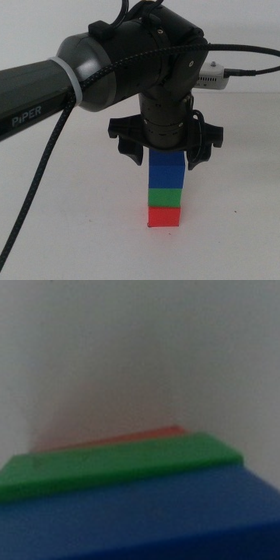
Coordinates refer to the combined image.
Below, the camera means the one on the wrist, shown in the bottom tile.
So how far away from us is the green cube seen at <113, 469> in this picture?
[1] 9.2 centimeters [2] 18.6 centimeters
2
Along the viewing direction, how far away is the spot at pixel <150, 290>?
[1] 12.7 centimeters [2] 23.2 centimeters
2
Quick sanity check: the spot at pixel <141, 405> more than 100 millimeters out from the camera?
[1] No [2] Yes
2
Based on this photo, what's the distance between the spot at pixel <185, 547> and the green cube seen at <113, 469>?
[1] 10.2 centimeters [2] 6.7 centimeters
2
